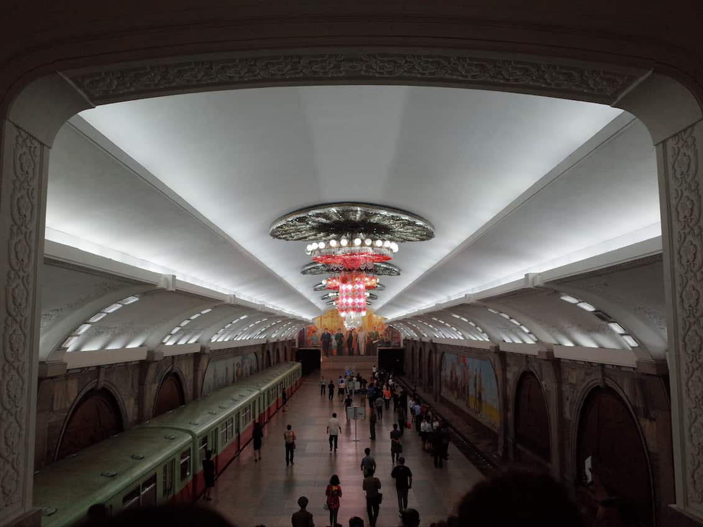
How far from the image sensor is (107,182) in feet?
15.0

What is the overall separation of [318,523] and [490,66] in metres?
7.99

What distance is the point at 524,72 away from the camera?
2601 millimetres

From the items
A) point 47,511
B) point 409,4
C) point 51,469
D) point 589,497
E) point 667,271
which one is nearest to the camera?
point 409,4

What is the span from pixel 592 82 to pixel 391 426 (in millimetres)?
16948

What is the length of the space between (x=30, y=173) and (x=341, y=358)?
133ft

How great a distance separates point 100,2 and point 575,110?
373 cm

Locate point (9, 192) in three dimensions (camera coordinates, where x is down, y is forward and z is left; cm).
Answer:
(-36, 246, 174)

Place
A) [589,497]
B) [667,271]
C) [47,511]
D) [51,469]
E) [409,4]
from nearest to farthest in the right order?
[409,4], [667,271], [47,511], [51,469], [589,497]

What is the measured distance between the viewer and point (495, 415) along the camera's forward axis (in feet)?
49.2

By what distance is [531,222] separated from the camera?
6.00 m

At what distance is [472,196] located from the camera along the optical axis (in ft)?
22.2

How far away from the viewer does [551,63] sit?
2461 millimetres

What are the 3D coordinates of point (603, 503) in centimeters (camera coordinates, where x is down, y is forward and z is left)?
(147, 291, -154)

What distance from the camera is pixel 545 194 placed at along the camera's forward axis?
498 cm

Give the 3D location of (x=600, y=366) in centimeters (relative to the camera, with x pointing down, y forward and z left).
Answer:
(177, 821, -429)

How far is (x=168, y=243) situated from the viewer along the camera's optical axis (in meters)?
7.21

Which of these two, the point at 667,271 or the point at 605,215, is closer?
the point at 667,271

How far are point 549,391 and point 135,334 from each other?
896cm

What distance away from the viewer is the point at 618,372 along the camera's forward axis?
25.2 ft

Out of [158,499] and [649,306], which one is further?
[158,499]

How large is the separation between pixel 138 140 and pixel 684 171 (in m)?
4.62
